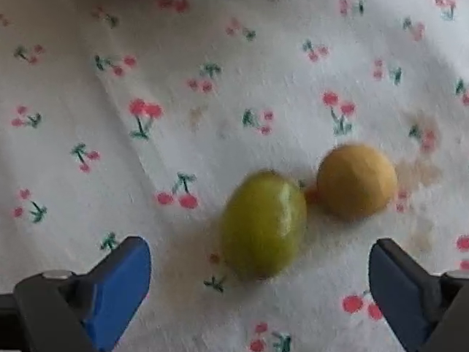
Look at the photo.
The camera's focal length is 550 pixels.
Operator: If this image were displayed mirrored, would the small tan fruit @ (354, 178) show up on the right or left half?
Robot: left
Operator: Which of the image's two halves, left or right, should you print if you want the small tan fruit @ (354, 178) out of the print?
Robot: left
